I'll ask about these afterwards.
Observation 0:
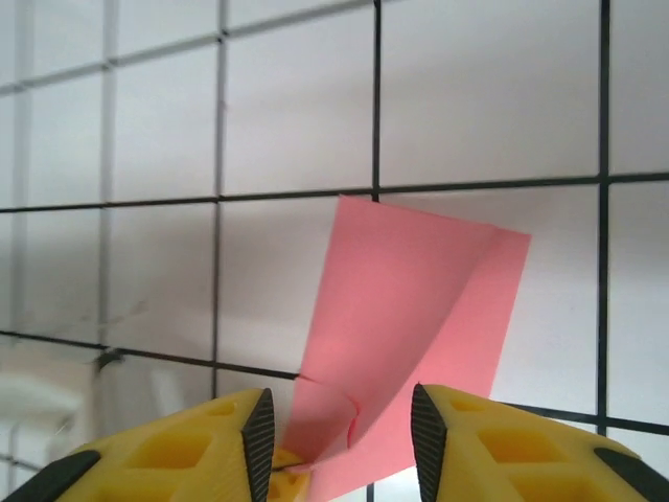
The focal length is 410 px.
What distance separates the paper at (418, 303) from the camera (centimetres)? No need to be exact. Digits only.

20

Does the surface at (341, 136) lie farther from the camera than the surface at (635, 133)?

Yes

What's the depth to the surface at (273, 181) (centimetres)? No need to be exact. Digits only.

24

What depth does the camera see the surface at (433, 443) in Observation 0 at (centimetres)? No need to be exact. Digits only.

7

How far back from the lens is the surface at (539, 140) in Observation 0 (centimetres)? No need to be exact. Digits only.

18

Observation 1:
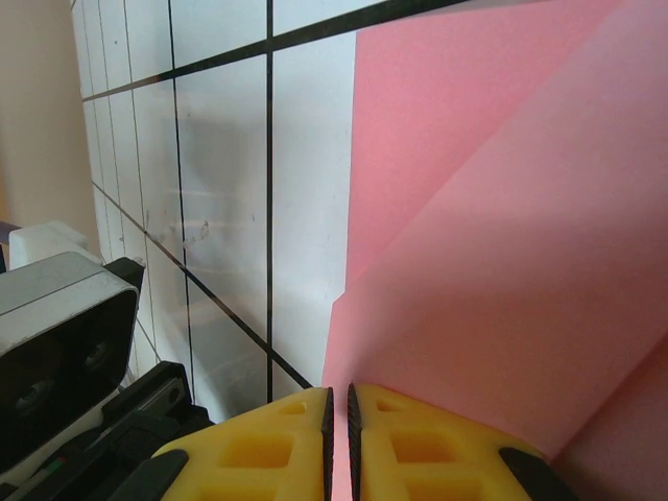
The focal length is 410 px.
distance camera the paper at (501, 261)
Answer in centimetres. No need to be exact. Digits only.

6

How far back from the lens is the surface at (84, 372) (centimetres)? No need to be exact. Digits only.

11

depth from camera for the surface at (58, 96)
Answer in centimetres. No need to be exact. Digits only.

52

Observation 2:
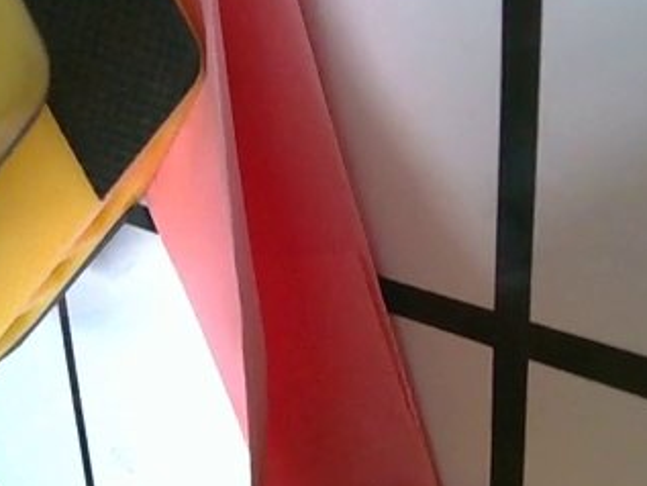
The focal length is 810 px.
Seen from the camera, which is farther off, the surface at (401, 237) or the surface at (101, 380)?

surface at (101, 380)

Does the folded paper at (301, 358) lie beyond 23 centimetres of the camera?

No

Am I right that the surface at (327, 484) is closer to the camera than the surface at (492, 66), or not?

No

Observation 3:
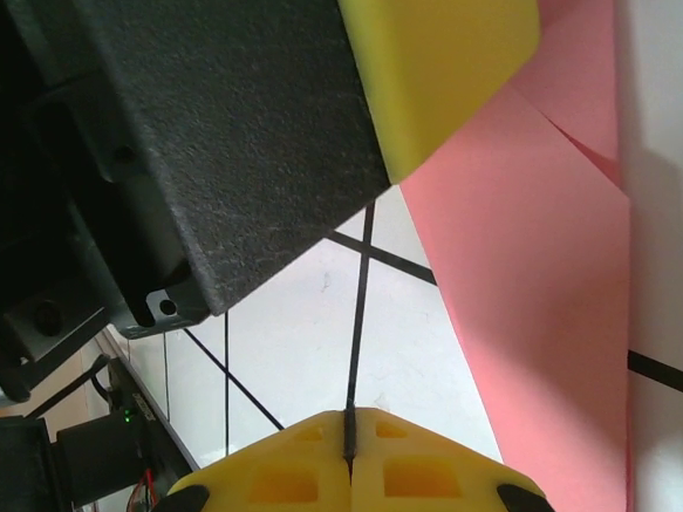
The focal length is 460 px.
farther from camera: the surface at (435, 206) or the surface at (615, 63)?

surface at (435, 206)

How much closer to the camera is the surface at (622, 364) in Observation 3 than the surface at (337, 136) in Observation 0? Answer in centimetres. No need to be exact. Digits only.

13

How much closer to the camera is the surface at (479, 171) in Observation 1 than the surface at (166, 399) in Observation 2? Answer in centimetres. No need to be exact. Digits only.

7

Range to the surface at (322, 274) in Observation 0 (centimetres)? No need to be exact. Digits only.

22

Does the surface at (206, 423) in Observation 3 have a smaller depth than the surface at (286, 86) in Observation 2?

No

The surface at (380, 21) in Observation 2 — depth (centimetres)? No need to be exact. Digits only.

8

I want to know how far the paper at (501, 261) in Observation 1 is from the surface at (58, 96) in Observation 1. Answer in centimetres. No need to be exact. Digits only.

62

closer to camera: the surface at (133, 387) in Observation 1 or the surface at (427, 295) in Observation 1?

surface at (427, 295) in Observation 1

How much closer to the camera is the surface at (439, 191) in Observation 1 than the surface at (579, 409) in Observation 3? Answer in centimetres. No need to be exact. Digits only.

3

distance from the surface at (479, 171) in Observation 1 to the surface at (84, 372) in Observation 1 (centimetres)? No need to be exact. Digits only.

12

